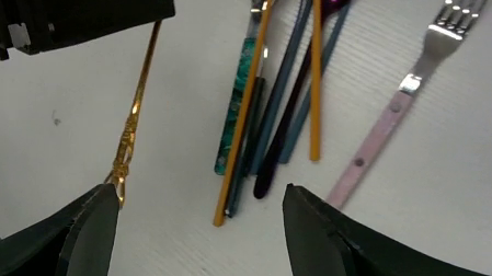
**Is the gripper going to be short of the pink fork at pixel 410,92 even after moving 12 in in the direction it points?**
no

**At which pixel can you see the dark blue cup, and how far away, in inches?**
not found

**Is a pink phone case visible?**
no

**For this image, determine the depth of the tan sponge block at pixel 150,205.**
no tan sponge block in this image

